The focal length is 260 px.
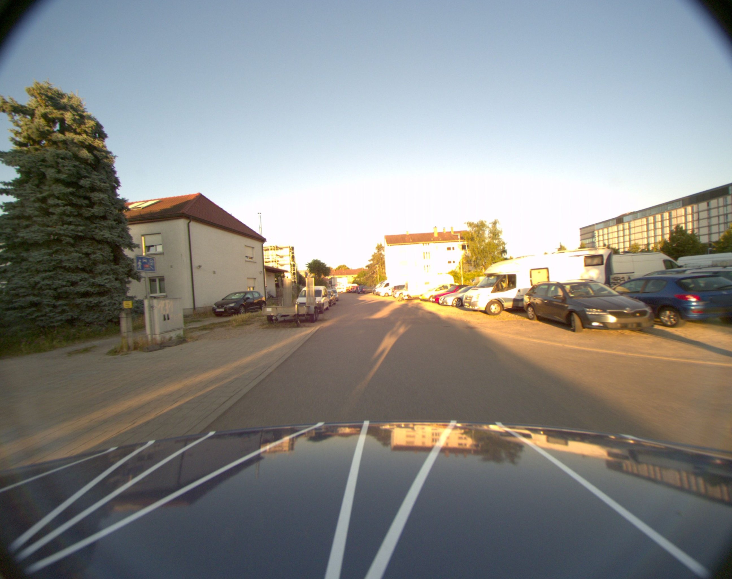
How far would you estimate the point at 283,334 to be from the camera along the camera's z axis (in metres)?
9.92

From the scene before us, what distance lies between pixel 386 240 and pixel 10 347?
50.6 m

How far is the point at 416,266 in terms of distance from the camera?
175 feet

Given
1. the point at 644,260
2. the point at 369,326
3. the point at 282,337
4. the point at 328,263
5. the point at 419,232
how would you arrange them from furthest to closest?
the point at 419,232 → the point at 328,263 → the point at 644,260 → the point at 369,326 → the point at 282,337

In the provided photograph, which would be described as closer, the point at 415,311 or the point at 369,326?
the point at 369,326

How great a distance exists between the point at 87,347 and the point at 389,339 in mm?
10621

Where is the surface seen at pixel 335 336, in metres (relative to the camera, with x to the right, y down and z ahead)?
(-1.13, 1.57, 9.13)

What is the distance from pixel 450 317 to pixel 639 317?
22.8ft

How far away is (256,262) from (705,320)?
2413 centimetres

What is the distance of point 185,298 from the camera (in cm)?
1513

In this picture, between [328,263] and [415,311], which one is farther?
[328,263]

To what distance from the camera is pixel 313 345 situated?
7.81 m

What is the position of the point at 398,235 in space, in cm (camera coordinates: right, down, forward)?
(687, -1266, 5743)

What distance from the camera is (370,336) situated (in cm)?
873

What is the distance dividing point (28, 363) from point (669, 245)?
98.5m

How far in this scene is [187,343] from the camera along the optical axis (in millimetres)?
8813

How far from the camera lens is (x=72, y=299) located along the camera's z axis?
10180mm

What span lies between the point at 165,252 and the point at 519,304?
19.5 meters

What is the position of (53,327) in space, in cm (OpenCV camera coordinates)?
(-1170, 131, 958)

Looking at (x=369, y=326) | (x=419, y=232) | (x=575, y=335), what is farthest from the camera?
(x=419, y=232)

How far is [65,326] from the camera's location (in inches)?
396

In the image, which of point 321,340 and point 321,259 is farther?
point 321,259

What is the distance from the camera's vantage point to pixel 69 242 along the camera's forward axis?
10.1 metres
